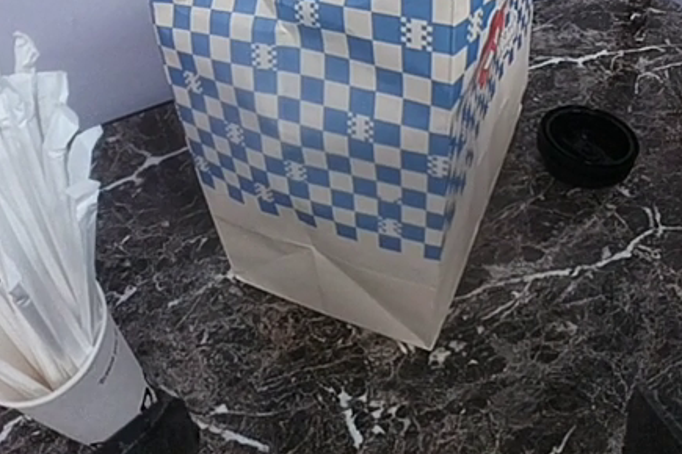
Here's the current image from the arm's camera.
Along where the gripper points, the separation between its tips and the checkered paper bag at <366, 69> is 14 cm.
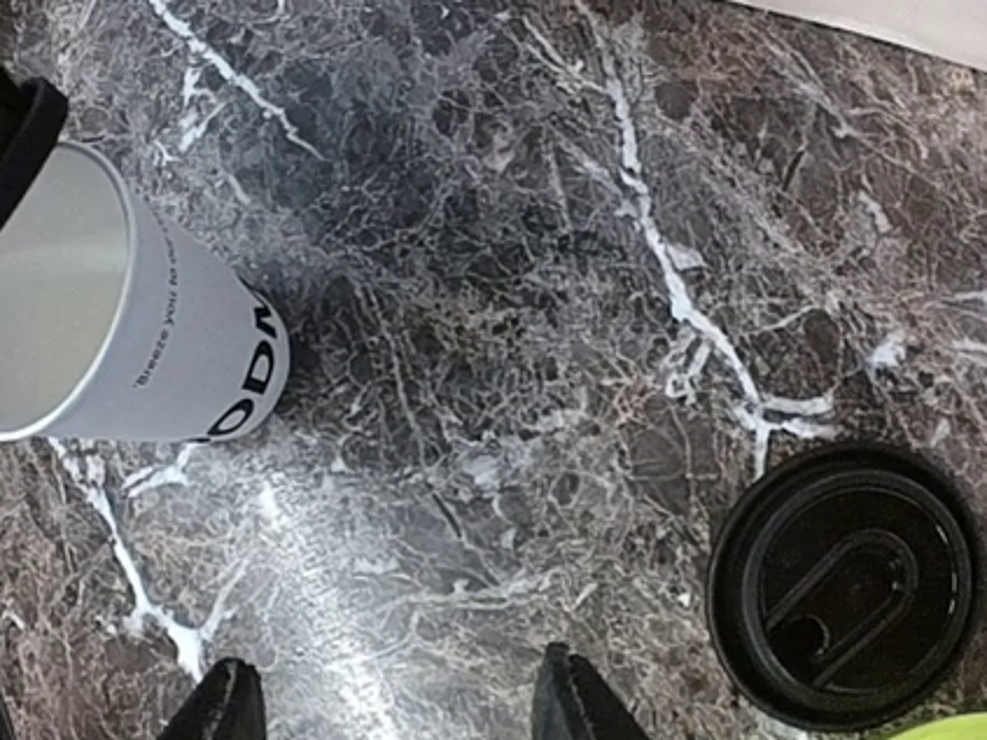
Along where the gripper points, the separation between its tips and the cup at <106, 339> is 10 cm.
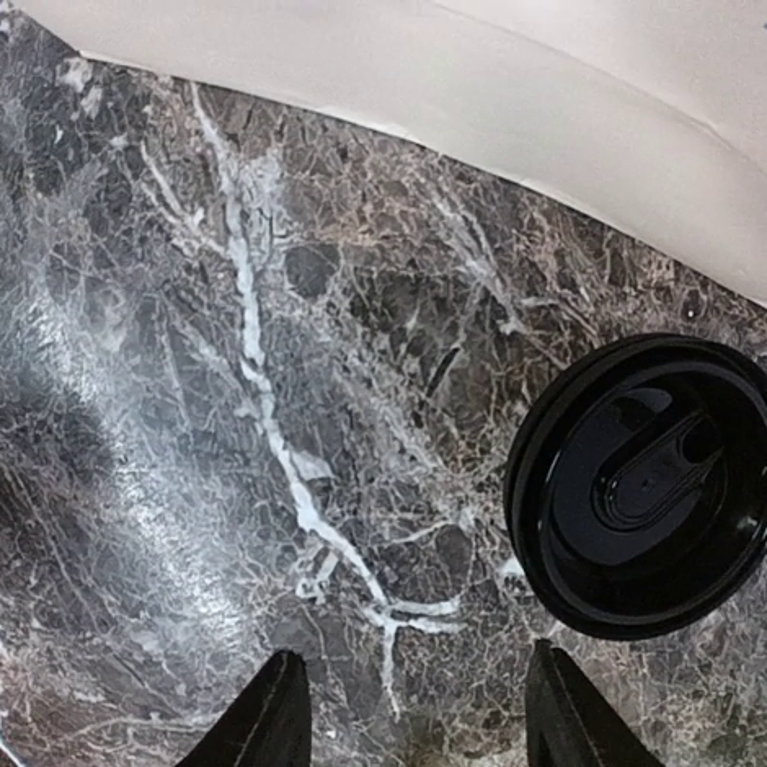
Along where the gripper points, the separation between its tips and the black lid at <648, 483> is 7 cm.
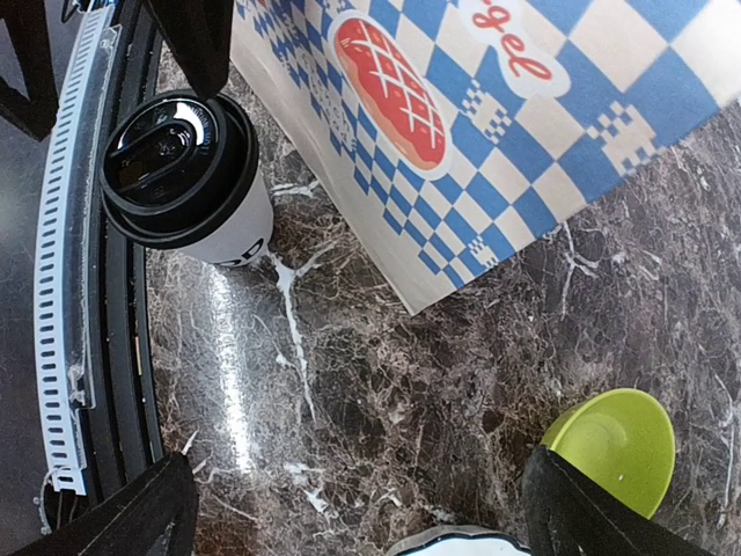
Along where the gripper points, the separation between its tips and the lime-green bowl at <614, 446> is 10 cm.
